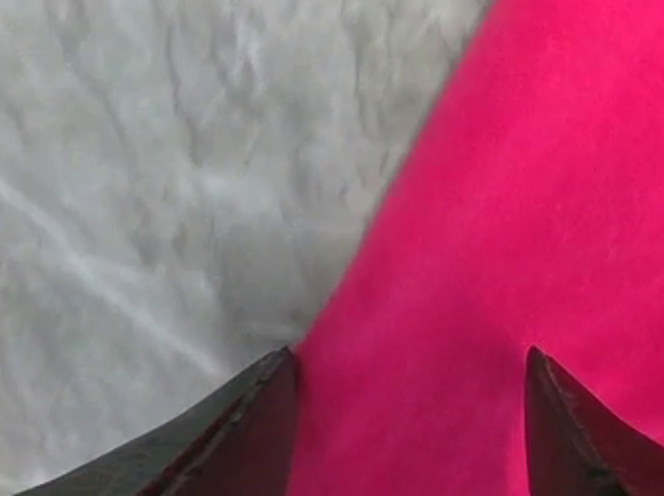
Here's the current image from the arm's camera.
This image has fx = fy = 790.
checking depth order, the spot at pixel (222, 469) or the spot at pixel (122, 30) nearer the camera? Answer: the spot at pixel (222, 469)
dist the spot at pixel (222, 469) to the spot at pixel (122, 30)? Answer: 7.5 centimetres
What depth does the camera see the spot at pixel (4, 281) at? Answer: 15.1 centimetres
Is the spot at pixel (136, 76) in excess of 30 centimetres from the lens? Yes or no? Answer: no
dist the spot at pixel (4, 281) to the spot at pixel (136, 76)? Answer: 4.6 centimetres
Depth reading at the spot at pixel (136, 50)? Answer: 13.6 centimetres
